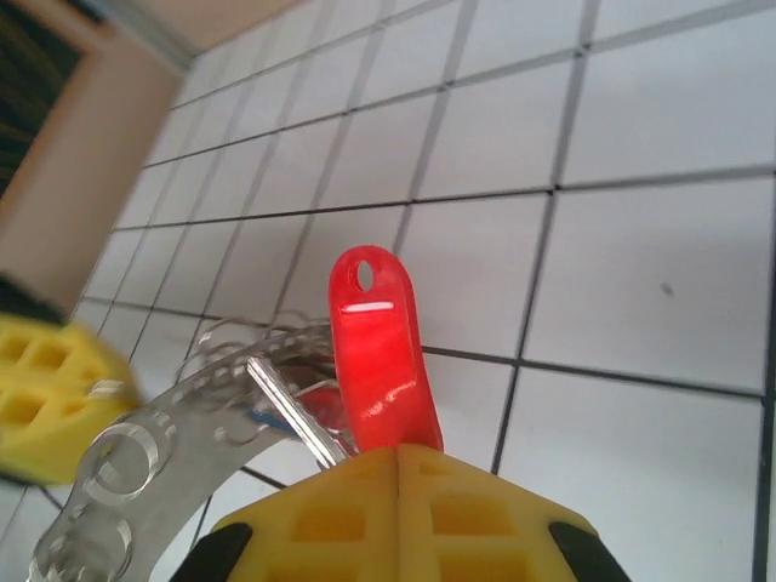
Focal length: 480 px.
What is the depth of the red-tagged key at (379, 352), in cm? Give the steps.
Actual size ≈ 1.7 cm
Endpoints: (335, 361), (420, 344)
Size in pixels = sqrt((420 - 335)^2 + (361 - 344)^2) = 87 px
Distance = focal length * actual size / size in pixels = 480 * 1.7 / 87 = 9.4 cm
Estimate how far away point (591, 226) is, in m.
0.246
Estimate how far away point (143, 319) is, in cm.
49.6
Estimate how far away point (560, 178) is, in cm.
26.7
